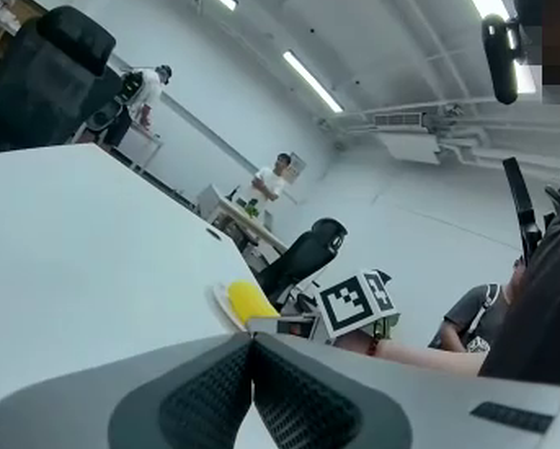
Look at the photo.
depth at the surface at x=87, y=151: 0.54 m
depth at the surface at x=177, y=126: 4.16 m
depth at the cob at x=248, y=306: 0.40 m
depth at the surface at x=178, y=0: 3.36 m
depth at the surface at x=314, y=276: 3.83 m
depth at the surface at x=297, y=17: 3.03 m
